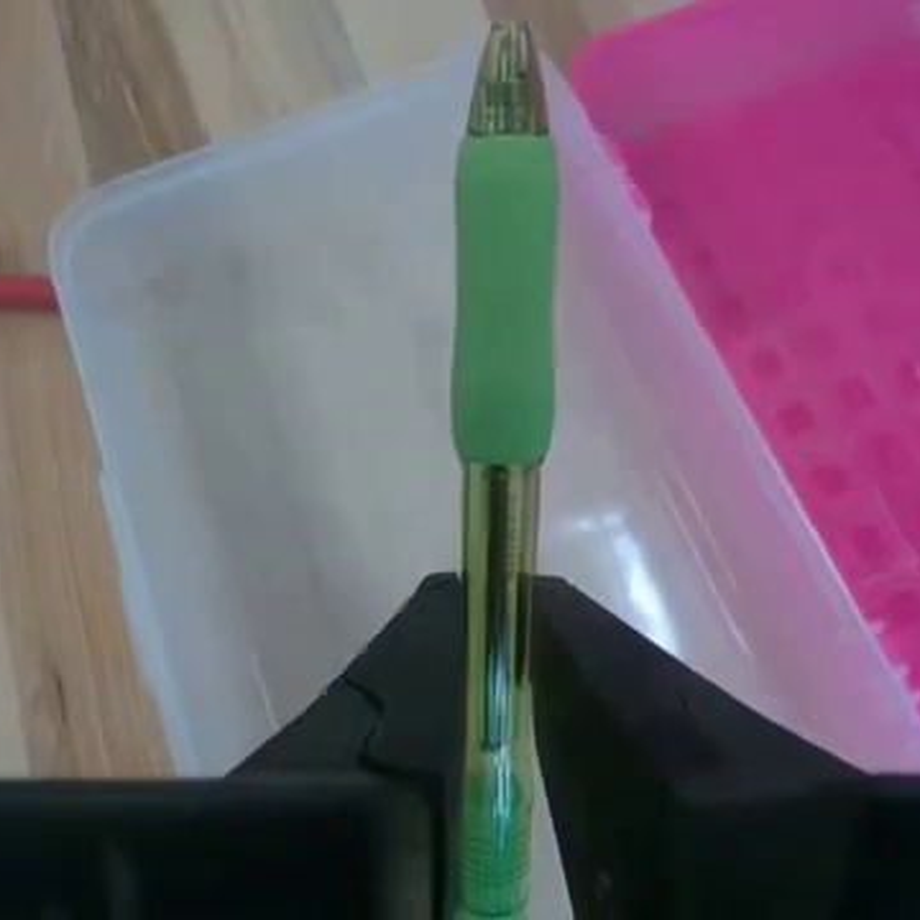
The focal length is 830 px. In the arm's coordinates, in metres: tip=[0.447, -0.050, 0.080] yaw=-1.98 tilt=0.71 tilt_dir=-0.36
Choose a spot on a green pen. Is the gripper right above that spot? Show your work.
Green pen: at (497, 284)
Where the gripper would land: (492, 609)
Offset right in the picture ~ 0.000 m
Offset up in the picture ~ 0.030 m
Picture right, in the arm's axes = (cos(yaw), sin(yaw)) = (cos(-1.98), sin(-1.98)) = (-0.398, -0.917)
Picture up, in the arm's axes = (-sin(yaw), cos(yaw)) = (0.917, -0.398)
Move = offset right * picture right + offset up * picture up = 0.000 * (-0.398, -0.917) + 0.030 * (0.917, -0.398) = (0.028, -0.012) m
New position = tip + move = (0.447, -0.050) + (0.028, -0.012) = (0.475, -0.062) m
Distance to move = sqrt(0.028**2 + (-0.012)**2) = 0.030 m
Lined up (within 0.02 m)? 0.030 >= 0.02, so no
